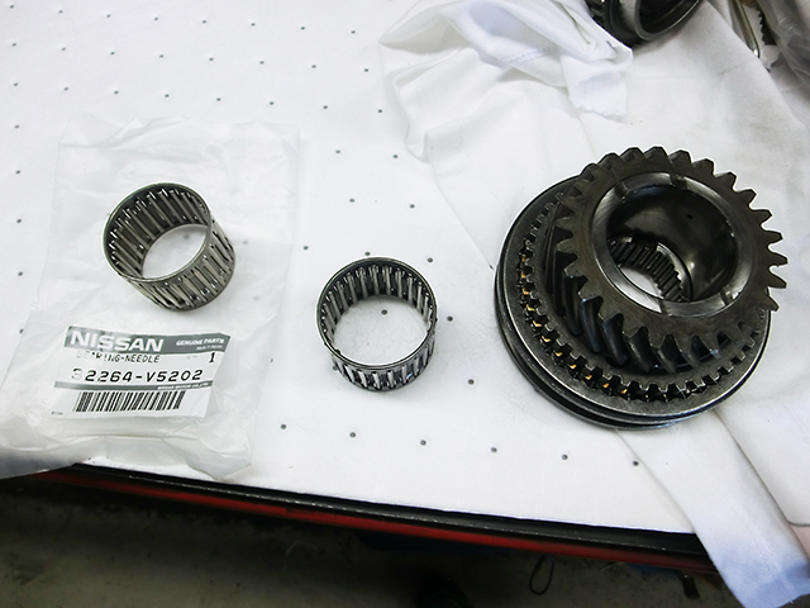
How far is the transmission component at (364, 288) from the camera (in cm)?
21.1
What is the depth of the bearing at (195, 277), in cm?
23.0
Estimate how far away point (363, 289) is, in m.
0.196
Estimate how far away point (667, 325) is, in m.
0.179
